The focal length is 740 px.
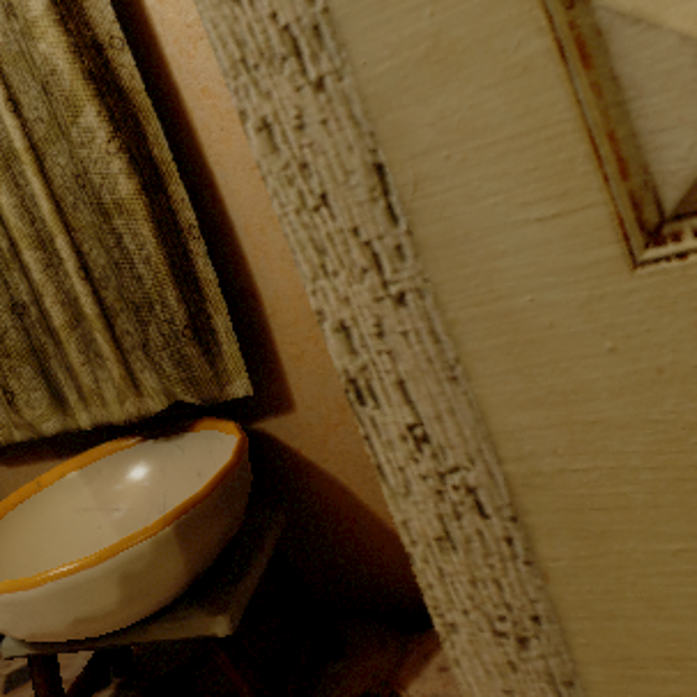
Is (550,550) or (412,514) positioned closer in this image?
(550,550)

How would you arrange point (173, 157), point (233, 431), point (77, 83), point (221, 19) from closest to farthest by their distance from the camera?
point (221, 19), point (77, 83), point (173, 157), point (233, 431)

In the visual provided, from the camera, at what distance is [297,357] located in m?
1.72

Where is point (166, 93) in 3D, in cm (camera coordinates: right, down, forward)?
(-41, -58, 157)

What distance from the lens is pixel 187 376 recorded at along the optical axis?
1.72 m

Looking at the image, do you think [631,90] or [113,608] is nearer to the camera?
[631,90]

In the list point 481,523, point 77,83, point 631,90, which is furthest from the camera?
point 77,83

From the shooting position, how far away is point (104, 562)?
4.24 ft

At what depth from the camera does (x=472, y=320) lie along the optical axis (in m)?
0.62

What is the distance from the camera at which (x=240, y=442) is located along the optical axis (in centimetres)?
160

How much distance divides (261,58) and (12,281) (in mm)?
1495

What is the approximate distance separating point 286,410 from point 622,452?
4.02 feet

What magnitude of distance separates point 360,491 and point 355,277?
1.19 metres

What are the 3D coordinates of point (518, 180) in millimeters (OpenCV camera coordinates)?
(120, -127, 563)

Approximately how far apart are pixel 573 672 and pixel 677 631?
0.41ft

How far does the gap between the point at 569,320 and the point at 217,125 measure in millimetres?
1171

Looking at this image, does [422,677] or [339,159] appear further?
[422,677]

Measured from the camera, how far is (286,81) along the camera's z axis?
2.04ft

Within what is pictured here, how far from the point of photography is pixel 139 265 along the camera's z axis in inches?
63.3

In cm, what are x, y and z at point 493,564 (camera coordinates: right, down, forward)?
(12, 19, 74)

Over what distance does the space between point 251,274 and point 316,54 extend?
110cm

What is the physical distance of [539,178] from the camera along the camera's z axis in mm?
558

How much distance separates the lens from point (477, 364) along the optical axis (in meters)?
0.63
